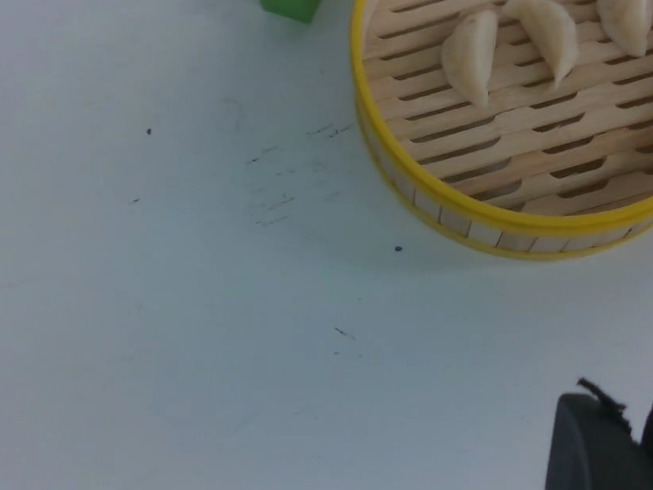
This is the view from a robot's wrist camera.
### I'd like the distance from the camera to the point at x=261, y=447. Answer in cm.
40.8 cm.

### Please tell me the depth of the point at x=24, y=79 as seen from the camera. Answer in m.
0.491 m.

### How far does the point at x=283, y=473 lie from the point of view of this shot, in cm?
40.3 cm.

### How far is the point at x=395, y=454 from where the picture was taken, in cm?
39.9 cm.

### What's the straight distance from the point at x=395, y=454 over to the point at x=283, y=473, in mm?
65 mm.

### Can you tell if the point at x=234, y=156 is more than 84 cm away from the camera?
No.

